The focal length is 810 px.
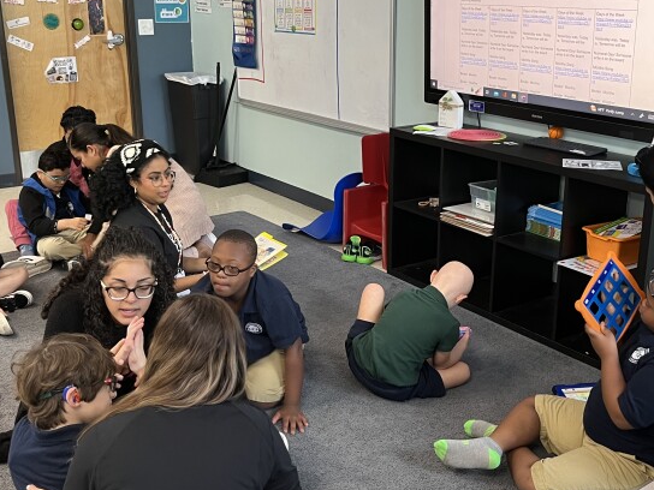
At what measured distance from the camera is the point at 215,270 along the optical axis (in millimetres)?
2544

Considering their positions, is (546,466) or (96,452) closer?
(96,452)

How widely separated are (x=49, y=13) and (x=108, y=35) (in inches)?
18.0

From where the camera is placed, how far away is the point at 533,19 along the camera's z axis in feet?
11.4

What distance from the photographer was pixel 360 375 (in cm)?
300

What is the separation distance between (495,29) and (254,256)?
5.81 ft

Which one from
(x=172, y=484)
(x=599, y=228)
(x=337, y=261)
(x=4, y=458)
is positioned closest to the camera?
(x=172, y=484)

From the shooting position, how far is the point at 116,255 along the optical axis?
2292 millimetres

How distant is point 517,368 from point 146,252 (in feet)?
5.25

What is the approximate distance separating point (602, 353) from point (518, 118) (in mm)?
1890

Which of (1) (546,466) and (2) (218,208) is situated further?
(2) (218,208)

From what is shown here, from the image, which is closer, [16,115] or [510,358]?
[510,358]

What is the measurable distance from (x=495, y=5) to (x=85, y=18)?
361 centimetres

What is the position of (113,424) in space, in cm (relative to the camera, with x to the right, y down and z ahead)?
(-36, 30, 139)

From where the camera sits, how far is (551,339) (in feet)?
11.0

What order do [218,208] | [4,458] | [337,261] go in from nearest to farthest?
[4,458] < [337,261] < [218,208]

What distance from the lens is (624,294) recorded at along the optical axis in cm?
249

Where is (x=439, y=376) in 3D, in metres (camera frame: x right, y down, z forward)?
(0.41, 0.48, 2.97)

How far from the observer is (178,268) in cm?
335

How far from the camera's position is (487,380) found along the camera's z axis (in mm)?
3101

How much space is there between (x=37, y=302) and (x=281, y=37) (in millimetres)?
2389

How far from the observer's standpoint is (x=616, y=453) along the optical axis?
2152mm

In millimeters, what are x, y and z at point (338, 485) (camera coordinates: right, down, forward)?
(34, 722, 2456)
